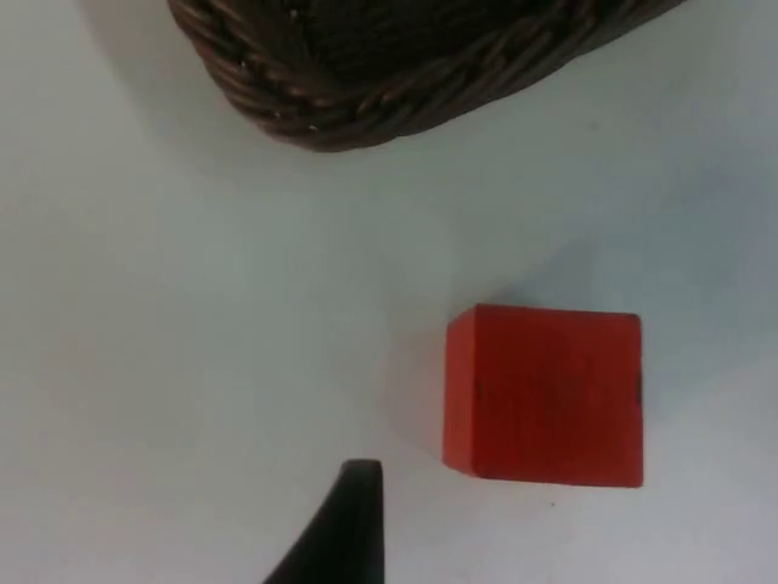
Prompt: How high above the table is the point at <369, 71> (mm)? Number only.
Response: 15

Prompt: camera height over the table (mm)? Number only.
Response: 254

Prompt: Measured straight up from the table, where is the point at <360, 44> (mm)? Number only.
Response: 16

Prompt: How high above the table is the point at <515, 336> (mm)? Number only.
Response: 50

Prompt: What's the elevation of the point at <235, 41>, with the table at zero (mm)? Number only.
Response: 74

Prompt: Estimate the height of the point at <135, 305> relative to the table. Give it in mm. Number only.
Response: 0

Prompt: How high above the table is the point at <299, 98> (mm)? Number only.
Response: 73

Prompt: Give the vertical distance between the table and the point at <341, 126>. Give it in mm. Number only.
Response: 72

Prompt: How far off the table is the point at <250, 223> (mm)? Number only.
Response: 0

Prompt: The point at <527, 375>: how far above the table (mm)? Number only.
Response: 51

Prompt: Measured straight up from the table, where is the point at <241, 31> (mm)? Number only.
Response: 74

